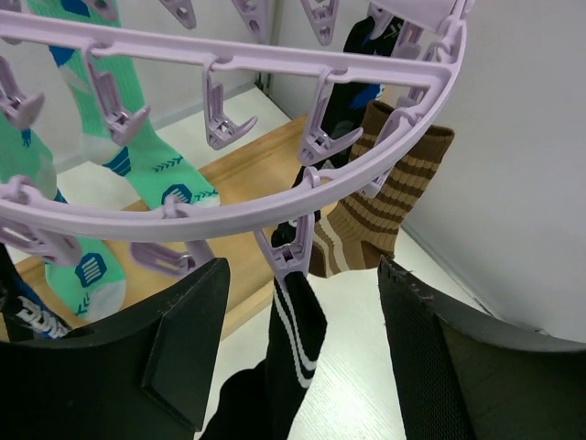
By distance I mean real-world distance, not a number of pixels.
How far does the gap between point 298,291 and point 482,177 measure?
454 millimetres

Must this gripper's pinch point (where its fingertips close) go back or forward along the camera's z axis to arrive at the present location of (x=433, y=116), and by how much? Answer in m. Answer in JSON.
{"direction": "forward", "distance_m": 0.025}

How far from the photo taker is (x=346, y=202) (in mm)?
394

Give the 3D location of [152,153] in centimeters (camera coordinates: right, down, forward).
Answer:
(-19.4, -8.9, 47.5)

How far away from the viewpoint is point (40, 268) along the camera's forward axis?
0.47 meters

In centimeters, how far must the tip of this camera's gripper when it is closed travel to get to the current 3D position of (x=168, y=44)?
13.2

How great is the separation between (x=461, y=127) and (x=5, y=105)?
50.9cm

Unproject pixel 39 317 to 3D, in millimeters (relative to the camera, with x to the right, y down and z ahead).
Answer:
(-158, 59, 216)

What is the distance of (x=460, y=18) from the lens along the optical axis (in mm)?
212

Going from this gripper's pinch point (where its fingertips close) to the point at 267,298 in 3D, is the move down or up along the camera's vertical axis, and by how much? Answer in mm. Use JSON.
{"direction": "down", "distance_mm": 90}

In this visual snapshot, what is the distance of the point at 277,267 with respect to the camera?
0.18 m

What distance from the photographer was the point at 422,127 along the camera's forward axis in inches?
6.57

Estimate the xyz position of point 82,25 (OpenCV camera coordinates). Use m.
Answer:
(-0.109, -0.099, 0.180)

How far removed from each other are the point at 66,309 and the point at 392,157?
0.51m

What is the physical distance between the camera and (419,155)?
27.2 cm

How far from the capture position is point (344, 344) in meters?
0.53

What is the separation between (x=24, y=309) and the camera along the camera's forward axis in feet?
0.67

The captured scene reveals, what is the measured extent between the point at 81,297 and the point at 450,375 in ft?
1.62

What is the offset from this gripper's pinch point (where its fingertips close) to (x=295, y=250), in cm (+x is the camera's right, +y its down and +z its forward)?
(-0.2, -0.4, 3.4)

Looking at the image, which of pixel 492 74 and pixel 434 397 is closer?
pixel 434 397

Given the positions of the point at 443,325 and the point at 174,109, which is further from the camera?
the point at 174,109

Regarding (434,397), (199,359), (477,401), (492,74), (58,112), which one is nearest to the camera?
(477,401)

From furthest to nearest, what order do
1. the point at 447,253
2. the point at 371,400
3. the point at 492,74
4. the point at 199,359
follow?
1. the point at 447,253
2. the point at 371,400
3. the point at 492,74
4. the point at 199,359

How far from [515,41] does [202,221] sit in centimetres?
44.3

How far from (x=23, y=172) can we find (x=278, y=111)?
505 millimetres

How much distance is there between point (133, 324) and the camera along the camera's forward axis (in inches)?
3.21

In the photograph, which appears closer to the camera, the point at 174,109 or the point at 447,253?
the point at 447,253
